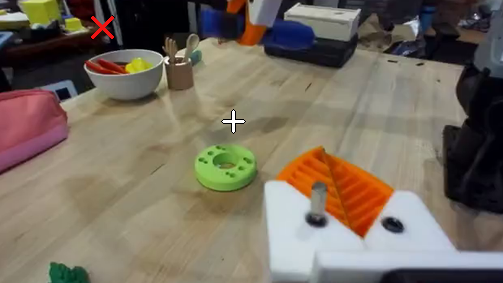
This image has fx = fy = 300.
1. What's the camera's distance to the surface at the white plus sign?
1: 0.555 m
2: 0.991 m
1
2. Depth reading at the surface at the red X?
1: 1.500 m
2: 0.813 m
1
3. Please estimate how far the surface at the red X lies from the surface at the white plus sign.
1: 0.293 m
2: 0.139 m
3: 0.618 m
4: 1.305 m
4
